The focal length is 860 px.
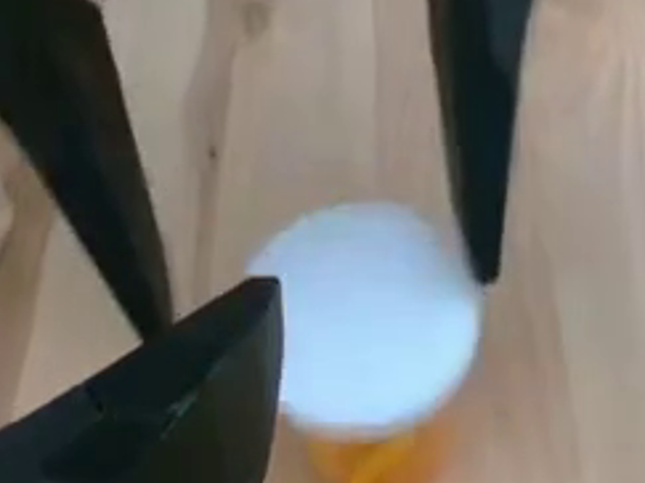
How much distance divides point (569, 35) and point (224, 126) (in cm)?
11.5

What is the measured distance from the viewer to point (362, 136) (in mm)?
259

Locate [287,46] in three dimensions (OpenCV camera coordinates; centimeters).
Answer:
(-1.1, -6.4, 28.0)

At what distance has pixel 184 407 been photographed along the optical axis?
74 millimetres

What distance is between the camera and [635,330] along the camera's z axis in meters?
0.220

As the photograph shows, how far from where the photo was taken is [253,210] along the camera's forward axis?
250 mm

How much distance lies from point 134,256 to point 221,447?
0.073 m

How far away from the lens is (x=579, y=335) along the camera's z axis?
221 millimetres

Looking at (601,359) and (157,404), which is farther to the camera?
(601,359)

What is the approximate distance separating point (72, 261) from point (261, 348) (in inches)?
6.49

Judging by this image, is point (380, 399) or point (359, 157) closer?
point (380, 399)

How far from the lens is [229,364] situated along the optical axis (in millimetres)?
84

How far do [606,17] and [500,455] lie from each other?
0.494ft

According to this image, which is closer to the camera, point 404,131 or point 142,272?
point 142,272

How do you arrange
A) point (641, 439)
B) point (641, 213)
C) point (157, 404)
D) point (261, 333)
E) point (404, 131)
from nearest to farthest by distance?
point (157, 404)
point (261, 333)
point (641, 439)
point (641, 213)
point (404, 131)

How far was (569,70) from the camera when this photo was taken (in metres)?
0.264

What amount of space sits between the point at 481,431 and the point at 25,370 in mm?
117

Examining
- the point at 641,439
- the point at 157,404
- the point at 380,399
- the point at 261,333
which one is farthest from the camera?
the point at 641,439

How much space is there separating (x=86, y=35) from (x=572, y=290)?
139 millimetres

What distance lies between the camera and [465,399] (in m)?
0.216

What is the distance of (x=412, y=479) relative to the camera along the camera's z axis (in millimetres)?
200

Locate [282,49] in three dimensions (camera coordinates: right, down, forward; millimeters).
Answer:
(-13, -63, 280)

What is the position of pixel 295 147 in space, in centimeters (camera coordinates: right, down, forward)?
(-0.8, -2.9, 25.9)
